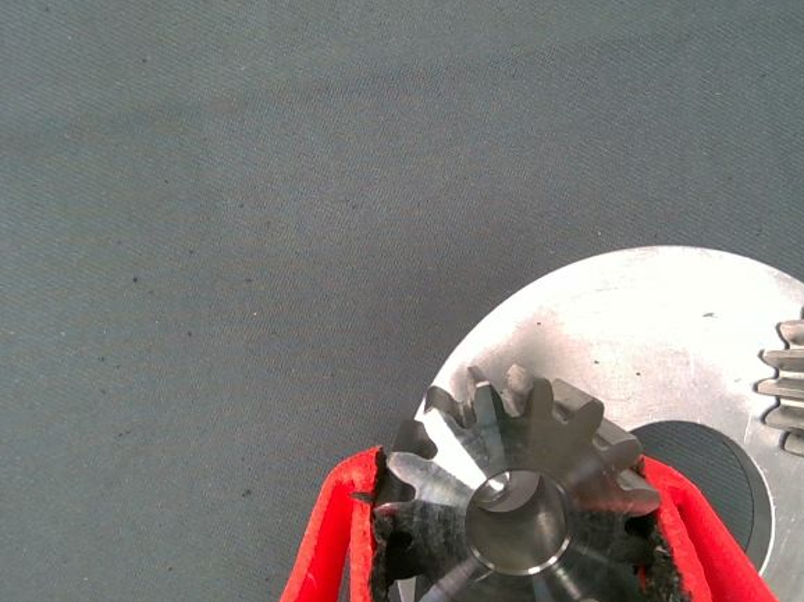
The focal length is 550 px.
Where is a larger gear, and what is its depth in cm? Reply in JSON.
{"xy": [523, 542], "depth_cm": 7.9}
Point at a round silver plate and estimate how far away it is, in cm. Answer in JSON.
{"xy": [660, 330], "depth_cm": 13.6}
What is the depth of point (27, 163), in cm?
13.3
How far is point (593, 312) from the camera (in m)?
0.135
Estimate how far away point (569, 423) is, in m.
0.081
